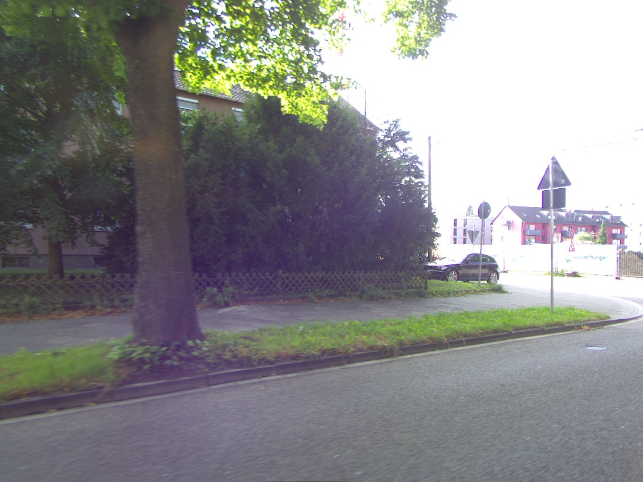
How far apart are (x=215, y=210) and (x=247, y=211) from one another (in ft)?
2.99

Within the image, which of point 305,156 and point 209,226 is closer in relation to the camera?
point 209,226

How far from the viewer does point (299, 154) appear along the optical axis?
1163 centimetres

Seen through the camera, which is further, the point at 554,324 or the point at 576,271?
the point at 576,271

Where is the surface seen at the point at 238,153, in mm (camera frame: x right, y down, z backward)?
(-2306, -2327, -10880)

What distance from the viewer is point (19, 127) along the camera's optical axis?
411 inches

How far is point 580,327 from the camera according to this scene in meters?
8.07

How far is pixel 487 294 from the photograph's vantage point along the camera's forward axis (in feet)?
40.1

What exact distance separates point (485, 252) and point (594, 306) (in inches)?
815

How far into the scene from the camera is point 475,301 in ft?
35.2

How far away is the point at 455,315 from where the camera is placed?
7.98 metres

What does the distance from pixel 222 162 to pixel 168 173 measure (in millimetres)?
6693

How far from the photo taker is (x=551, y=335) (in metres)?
7.22

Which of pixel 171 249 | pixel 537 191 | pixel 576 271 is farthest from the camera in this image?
pixel 576 271

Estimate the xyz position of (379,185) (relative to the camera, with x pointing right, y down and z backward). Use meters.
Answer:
(1.75, -1.61, -12.06)

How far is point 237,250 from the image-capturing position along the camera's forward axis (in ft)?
33.9

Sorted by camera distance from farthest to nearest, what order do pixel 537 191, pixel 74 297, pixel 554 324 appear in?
pixel 537 191 → pixel 74 297 → pixel 554 324

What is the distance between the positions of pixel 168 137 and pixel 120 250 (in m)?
6.92

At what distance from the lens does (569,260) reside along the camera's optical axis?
2637cm

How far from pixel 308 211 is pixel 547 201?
6191 mm

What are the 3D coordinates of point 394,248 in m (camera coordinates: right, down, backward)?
(2.90, 0.28, -15.93)

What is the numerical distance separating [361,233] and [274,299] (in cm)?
379
